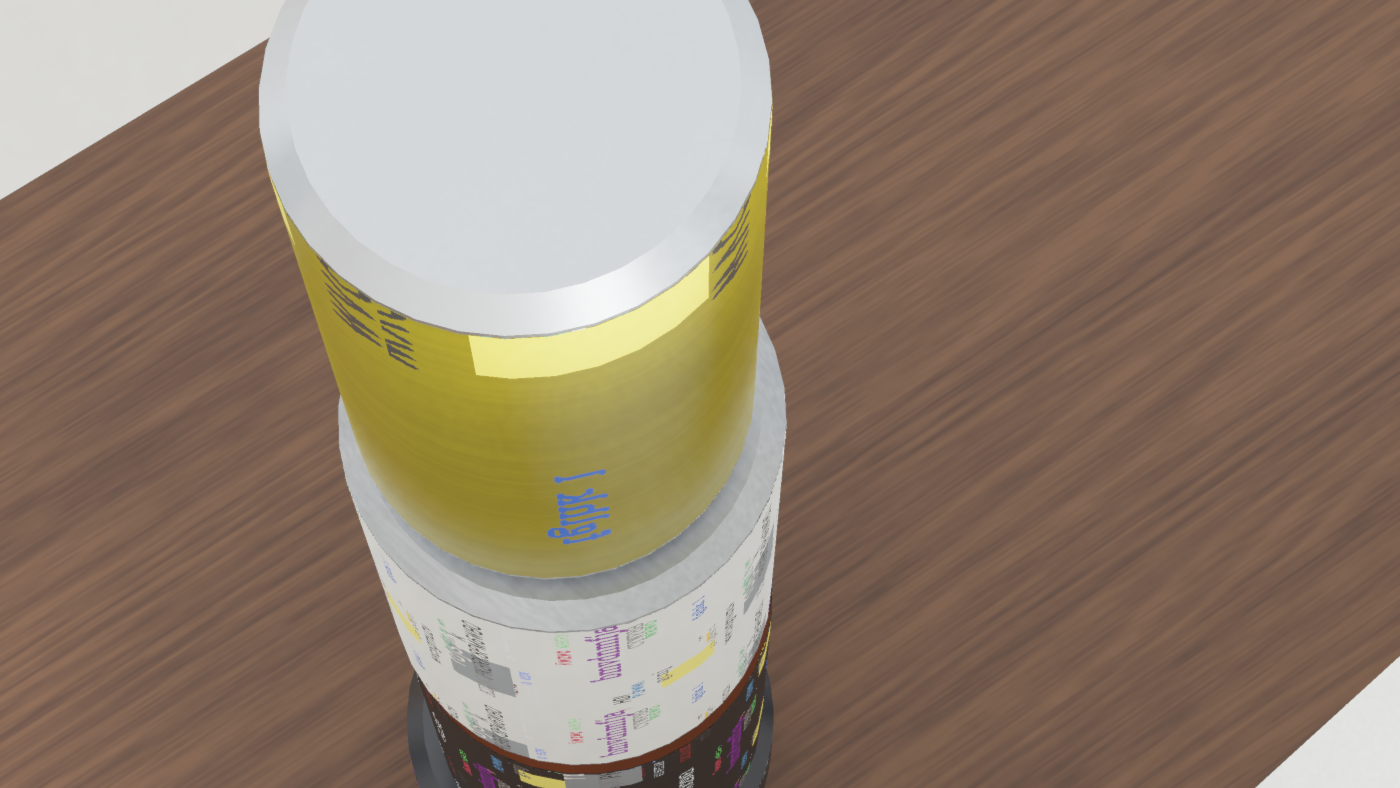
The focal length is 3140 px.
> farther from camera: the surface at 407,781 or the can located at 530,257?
The surface at 407,781 is farther.
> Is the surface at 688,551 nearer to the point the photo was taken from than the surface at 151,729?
yes
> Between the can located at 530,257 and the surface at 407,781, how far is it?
approx 0.380 metres
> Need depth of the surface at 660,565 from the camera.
Looks like 0.506 metres.
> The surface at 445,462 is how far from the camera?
That's 0.450 metres.
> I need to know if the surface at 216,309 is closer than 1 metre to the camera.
yes
